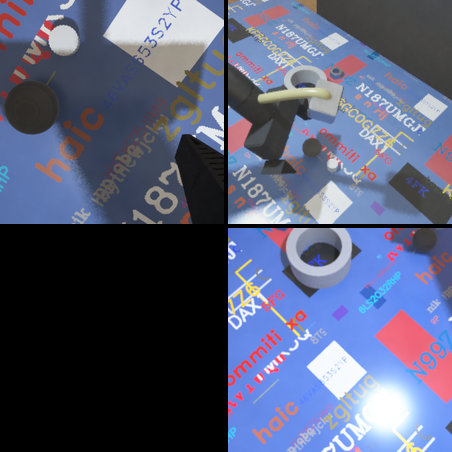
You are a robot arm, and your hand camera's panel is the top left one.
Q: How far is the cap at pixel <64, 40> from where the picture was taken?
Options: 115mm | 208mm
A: 208mm
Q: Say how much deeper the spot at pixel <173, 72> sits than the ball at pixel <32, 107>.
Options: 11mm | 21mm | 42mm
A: 42mm
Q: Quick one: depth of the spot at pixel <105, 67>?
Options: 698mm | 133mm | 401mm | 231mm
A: 231mm
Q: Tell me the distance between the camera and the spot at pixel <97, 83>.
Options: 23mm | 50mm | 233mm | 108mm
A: 233mm
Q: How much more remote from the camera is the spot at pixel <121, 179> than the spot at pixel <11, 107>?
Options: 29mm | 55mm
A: 55mm
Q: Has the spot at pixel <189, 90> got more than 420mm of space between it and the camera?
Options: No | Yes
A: No
